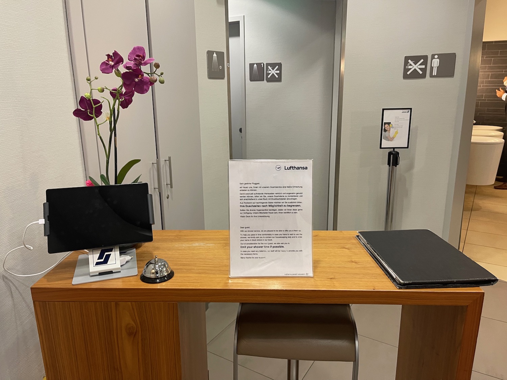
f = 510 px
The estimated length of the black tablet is 0.9 ft.
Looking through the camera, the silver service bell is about 4.2 ft away.
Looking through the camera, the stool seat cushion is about 4.7 ft away.
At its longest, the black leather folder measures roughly 1.2 ft.
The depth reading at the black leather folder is 4.3 ft.
